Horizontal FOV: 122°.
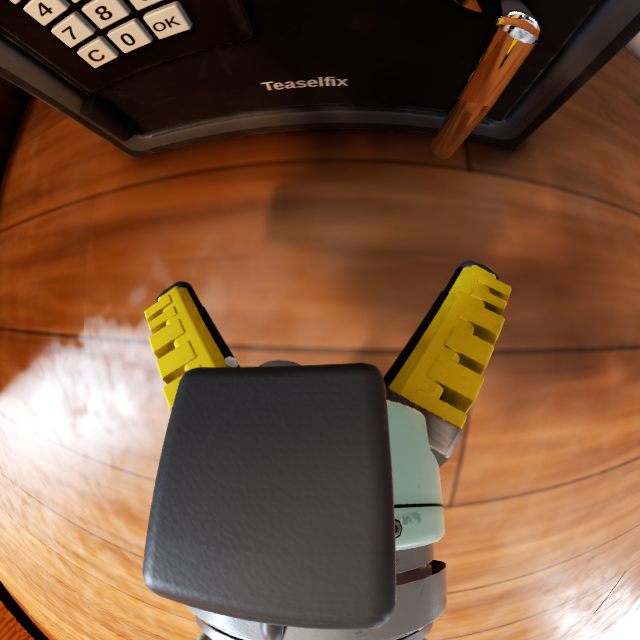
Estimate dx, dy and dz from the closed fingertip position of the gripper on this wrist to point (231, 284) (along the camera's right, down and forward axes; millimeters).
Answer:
(-67, -15, 86)

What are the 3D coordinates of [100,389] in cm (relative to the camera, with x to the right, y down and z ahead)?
(-21.4, 6.8, 23.3)

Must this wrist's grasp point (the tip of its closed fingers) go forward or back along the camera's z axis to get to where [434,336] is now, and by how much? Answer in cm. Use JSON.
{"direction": "back", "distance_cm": 4.2}

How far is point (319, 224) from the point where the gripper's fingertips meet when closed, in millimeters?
97

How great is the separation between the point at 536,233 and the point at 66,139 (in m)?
0.51

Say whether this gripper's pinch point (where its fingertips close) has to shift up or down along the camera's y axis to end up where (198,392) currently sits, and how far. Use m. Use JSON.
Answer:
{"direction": "down", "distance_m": 0.022}

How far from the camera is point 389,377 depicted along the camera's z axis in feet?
0.28

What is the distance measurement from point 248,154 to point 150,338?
0.18 m

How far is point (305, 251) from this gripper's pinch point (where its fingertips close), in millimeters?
89

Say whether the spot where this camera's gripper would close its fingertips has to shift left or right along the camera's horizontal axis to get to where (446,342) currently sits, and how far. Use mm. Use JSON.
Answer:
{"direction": "right", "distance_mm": 37}

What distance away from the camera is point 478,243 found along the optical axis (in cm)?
19.8

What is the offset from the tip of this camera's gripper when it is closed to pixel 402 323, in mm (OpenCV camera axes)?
(57, 14, 76)

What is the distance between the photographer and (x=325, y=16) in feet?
0.30

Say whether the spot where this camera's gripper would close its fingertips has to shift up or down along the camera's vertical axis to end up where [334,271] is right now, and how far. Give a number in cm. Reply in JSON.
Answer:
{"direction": "up", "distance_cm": 2.2}

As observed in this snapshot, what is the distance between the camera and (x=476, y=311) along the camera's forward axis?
0.09 meters

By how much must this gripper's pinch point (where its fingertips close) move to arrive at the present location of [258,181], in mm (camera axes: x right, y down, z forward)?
(-48, -95, 80)

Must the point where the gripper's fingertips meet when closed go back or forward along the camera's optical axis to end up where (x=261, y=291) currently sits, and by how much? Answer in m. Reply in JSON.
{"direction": "forward", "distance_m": 0.084}

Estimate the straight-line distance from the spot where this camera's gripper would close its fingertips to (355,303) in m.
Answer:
0.08

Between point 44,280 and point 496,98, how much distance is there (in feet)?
1.37

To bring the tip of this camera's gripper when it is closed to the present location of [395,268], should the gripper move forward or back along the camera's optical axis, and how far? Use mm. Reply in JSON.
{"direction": "forward", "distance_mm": 75}
